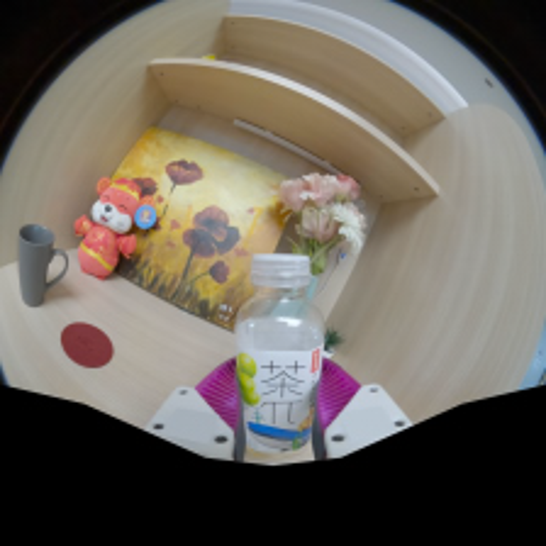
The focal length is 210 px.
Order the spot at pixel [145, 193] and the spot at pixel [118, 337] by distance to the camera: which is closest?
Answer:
The spot at pixel [118, 337].
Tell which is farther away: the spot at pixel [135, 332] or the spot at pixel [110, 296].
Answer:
The spot at pixel [110, 296].
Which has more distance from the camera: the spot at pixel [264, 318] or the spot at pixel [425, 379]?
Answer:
The spot at pixel [425, 379].
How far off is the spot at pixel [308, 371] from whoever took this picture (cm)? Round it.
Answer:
Around 11 cm.
